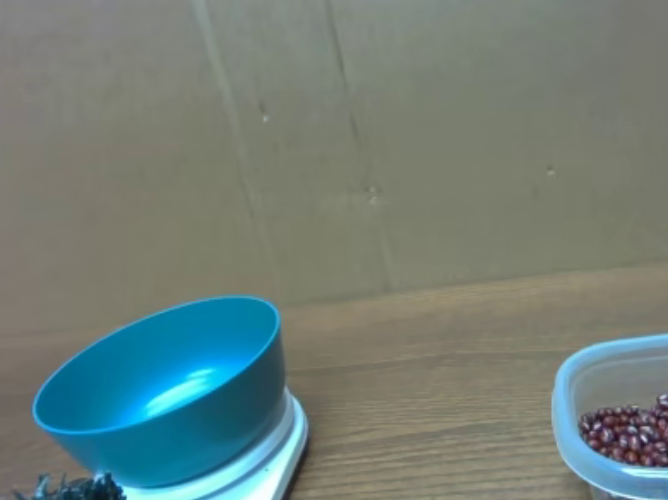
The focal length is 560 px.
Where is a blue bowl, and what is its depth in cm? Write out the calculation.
Position in the image: (167, 430)
Opposite edges: (65, 450), (279, 343)
Apparent size = √((279 − 65)² + (450 − 343)²) = 239 px
Real size ≈ 13.8 cm
Depth = focal length × real size ÷ apparent size = 560 × 13.8 ÷ 239 = 32.3 cm
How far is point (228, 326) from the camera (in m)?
0.450
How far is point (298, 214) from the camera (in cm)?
64.2
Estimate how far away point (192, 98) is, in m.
0.607
